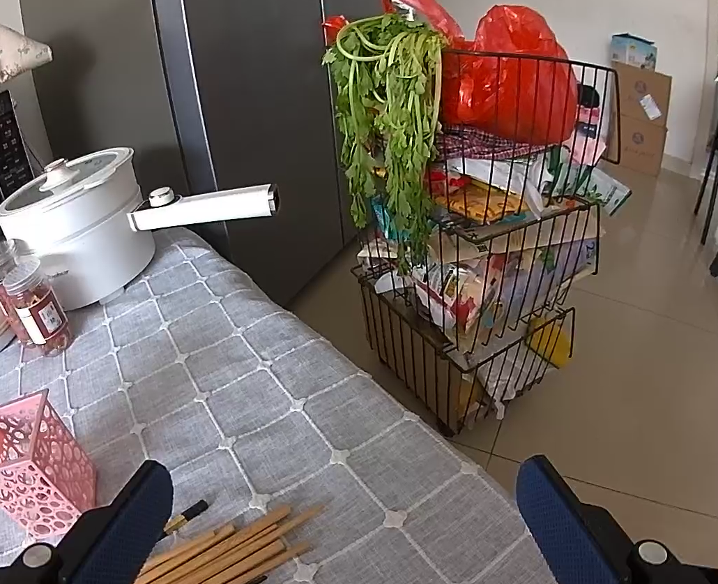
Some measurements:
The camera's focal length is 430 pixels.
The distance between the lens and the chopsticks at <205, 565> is 0.239 m.
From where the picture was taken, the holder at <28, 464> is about 0.211 m away.
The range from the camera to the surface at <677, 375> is 0.763 m.
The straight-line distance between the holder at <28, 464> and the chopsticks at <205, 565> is 0.145 m.
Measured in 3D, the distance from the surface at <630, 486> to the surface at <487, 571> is 0.530 m.
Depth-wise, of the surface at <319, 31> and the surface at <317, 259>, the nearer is the surface at <319, 31>.
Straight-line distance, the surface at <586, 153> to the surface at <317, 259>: 0.685 m.
